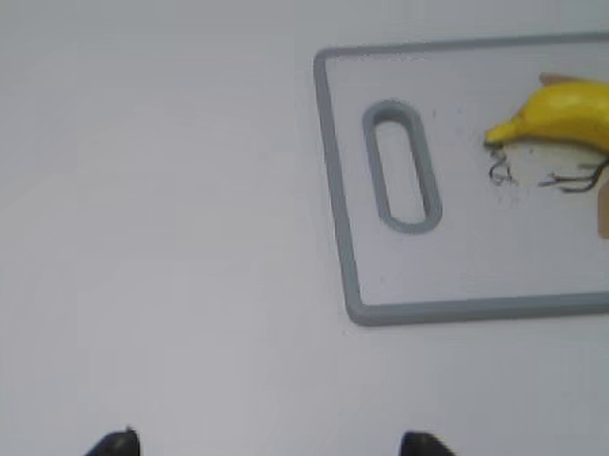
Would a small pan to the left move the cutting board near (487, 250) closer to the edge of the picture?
yes
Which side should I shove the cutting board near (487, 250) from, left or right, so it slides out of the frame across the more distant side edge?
right
